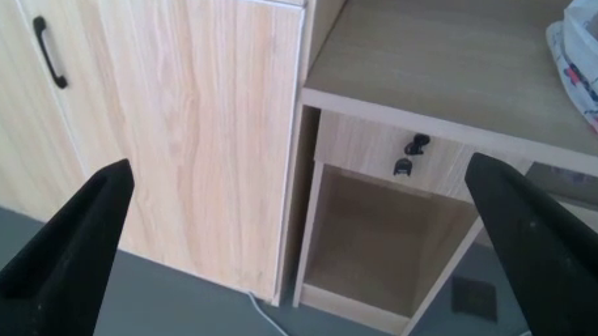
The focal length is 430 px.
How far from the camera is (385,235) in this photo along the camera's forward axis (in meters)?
1.04

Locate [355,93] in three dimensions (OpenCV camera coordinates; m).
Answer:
(0.069, -0.091, 0.553)

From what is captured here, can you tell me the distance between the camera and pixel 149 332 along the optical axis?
910mm

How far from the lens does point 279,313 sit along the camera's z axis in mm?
987

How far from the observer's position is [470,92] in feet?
1.89

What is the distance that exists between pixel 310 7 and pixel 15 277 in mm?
466

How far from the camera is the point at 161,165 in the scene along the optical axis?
0.73m

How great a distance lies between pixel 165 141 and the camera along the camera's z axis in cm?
68.2

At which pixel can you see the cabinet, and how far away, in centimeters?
(166, 102), 62.3 centimeters

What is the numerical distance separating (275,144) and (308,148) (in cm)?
7.9

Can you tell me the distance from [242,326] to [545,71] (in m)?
0.75

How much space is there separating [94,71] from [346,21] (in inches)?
15.08

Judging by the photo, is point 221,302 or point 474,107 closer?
point 474,107

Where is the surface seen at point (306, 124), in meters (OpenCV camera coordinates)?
(0.009, -0.060, 0.626)

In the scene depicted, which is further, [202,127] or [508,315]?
[508,315]

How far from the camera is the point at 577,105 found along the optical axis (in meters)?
0.56

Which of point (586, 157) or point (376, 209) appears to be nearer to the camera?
point (586, 157)

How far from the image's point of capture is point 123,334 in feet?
2.95
